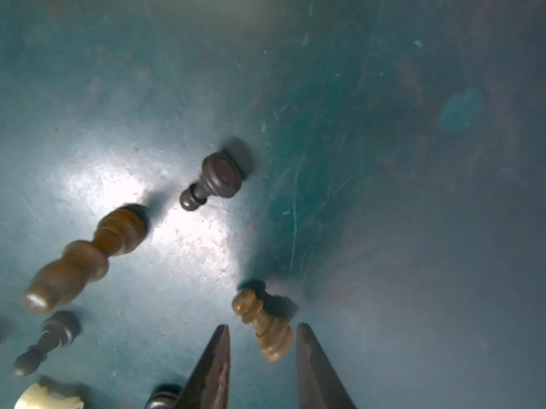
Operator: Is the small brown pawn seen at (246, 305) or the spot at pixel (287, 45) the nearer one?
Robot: spot at pixel (287, 45)
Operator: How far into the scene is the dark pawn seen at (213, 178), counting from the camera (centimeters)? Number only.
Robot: 8.5
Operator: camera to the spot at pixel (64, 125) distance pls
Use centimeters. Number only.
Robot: 9.4
